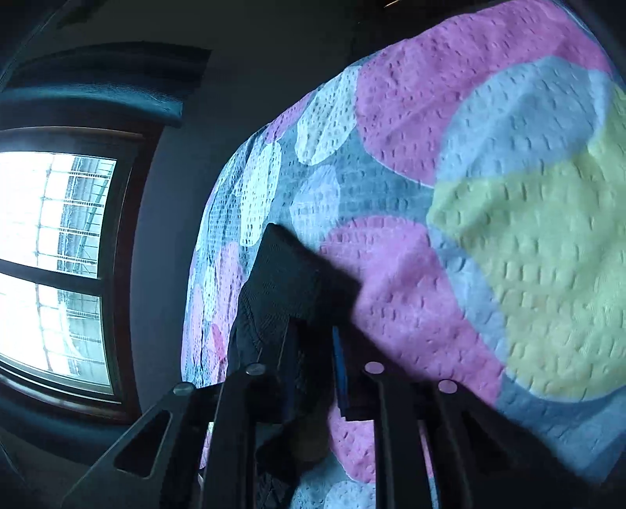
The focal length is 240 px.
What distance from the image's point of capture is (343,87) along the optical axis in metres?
0.141

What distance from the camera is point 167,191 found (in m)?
0.662

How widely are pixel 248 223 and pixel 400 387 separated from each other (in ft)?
0.739

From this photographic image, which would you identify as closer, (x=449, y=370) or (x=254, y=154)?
(x=449, y=370)

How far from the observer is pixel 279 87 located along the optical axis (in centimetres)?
77.4

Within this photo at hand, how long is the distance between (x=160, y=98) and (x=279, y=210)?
682 mm

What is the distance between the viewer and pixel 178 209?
0.690 m

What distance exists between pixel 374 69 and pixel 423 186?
9.9 centimetres

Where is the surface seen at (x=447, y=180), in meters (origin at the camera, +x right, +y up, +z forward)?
(0.047, 0.028, 0.072)

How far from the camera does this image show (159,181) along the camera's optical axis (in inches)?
25.31

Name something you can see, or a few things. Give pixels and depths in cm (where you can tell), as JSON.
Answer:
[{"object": "window", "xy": [55, 255]}, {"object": "jacket", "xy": [286, 274], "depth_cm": 14.8}]

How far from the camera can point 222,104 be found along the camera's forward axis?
0.692 metres

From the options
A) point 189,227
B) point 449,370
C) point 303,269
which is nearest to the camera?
point 449,370

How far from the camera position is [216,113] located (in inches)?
27.19

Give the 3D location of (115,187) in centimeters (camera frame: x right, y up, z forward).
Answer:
(-71.9, 26.4, 61.3)

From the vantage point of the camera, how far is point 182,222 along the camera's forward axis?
70.2 centimetres

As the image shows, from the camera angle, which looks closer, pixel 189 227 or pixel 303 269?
pixel 303 269

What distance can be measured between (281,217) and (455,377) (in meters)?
0.160
